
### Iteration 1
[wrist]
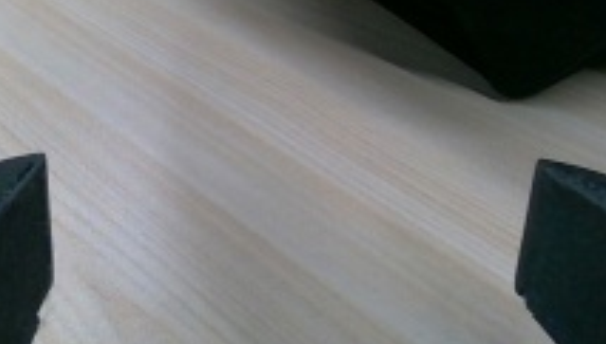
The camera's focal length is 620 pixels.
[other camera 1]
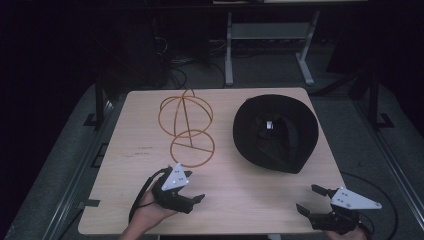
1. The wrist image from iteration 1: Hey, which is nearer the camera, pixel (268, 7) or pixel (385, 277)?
pixel (385, 277)
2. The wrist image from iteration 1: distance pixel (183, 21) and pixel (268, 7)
3.4 cm

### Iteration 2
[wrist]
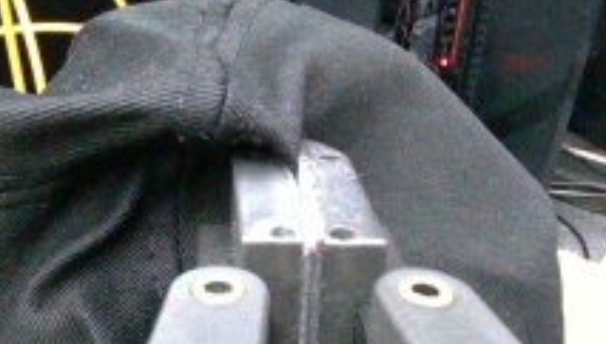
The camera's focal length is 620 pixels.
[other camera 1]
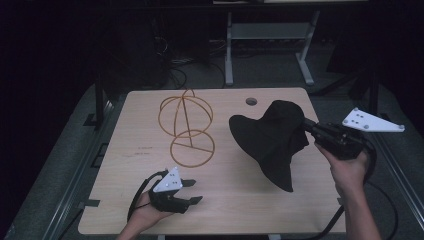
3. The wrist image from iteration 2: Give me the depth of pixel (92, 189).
12.1 cm
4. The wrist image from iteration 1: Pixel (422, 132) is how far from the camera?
19.6 cm
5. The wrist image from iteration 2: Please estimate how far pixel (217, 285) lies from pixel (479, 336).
2.9 cm
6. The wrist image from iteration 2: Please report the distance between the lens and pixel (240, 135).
11.1 cm
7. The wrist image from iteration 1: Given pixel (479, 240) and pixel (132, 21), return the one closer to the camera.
pixel (479, 240)
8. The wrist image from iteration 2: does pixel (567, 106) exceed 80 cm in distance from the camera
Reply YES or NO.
YES
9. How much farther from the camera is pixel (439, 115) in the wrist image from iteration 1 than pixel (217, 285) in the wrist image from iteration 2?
12.7 cm
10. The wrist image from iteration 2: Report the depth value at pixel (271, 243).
8.1 cm
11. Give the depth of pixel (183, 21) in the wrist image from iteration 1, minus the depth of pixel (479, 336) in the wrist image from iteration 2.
15.9 cm
